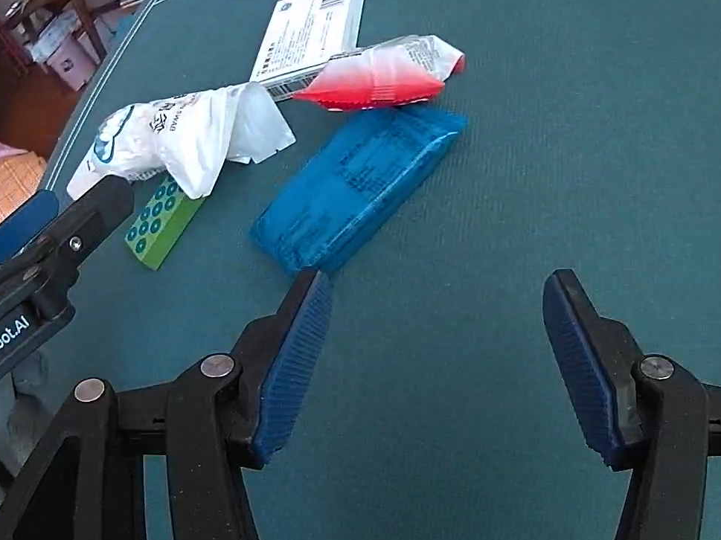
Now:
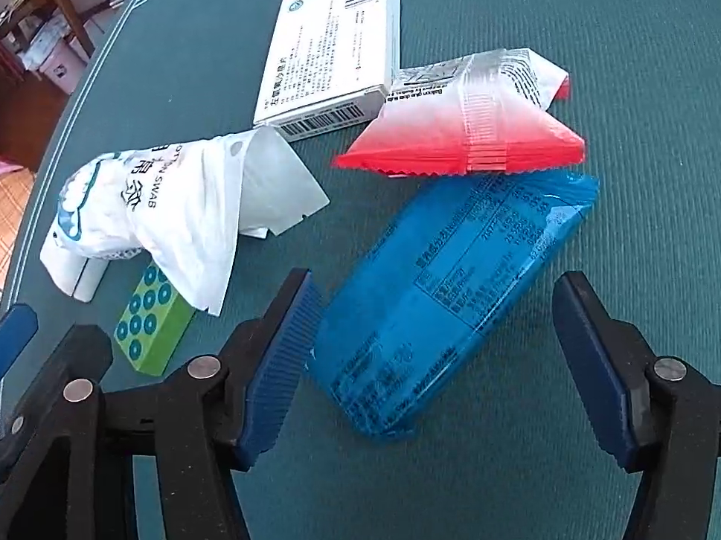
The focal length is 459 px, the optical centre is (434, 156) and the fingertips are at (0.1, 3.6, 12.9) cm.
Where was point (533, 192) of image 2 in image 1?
[417, 121]
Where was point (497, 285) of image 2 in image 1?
[388, 177]
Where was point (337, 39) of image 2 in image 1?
[312, 30]
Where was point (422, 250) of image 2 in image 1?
[344, 155]
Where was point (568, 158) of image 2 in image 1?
[432, 93]
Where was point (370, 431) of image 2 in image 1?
[296, 269]
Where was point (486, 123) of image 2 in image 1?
[385, 73]
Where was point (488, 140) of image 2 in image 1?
[385, 83]
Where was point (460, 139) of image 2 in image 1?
[369, 83]
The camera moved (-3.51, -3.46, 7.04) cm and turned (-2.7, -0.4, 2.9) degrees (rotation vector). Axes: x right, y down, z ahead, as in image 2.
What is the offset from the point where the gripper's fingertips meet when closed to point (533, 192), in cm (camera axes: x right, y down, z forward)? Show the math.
In image 1: (417, 121)
Lens distortion: small
Without the rotation = (417, 121) rotated by (2.7, 0.4, -2.9) degrees = (418, 100)
Parallax in x = 418 - 533 = -115 px
Pixels from centre = 418 - 434 = -16 px
Depth = (focal length * move right - pixels from centre * move ahead) / parallax = (459 * (-3.51) - (-16) * 7.04) / (-115) = (-1611.09 - (-112.64)) / (-115) = -1498.45 / (-115) = 13.0 cm
Right of the camera = (x - centre x) * depth / focal length = (533 - 434) * 13.0 / 459 = 2.8 cm
Down from the camera = (y - centre y) * depth / focal length = (192 - 156) * 13.0 / 459 = 1.0 cm
Offset = (right, down, depth) - fingertips = (2.8, 1.0, 13.0) - (0.1, 3.6, 12.9) = (2.7, -2.6, 0.1) cm
Is that point where the fingertips would close? no
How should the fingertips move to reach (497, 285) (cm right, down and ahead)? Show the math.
In image 1: (388, 177)
Lens distortion: small
Without the rotation = (388, 177) rotated by (2.7, 0.4, -2.9) degrees = (392, 158)
Parallax in y = 158 - 285 = -127 px
Pixels from centre = 158 - 156 = 2 px
Depth = (focal length * move down - pixels from centre * move ahead) / parallax = (459 * (-3.46) - 2 * 7.04) / (-127) = (-1588.14 - 14.08) / (-127) = -1602.22 / (-127) = 12.6 cm
Right of the camera ~ 1.8 cm
Down from the camera ~ 3.7 cm
Offset = (right, down, depth) - fingertips = (1.8, 3.7, 12.6) - (0.1, 3.6, 12.9) = (1.7, 0.1, -0.3) cm
Is that point where the fingertips would close? yes
